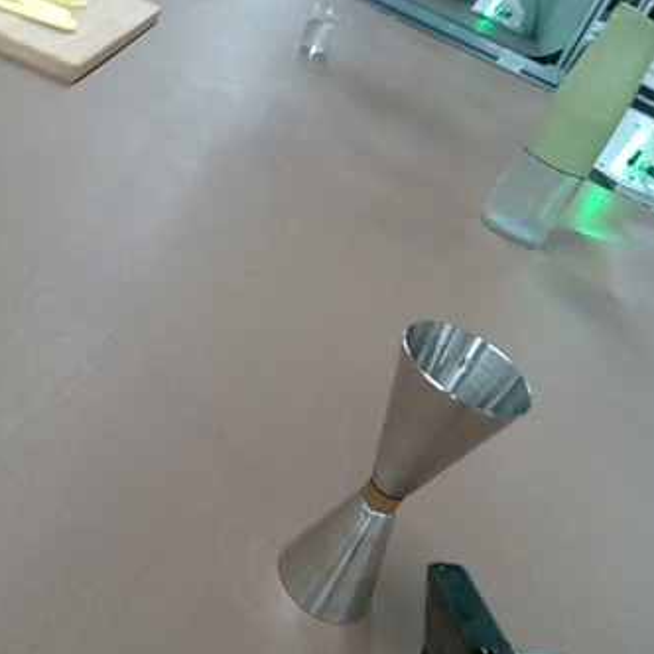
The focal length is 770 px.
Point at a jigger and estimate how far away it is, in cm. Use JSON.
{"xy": [404, 469], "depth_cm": 26.3}
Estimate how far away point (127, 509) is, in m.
0.30
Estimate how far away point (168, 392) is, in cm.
36.8
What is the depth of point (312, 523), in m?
0.33
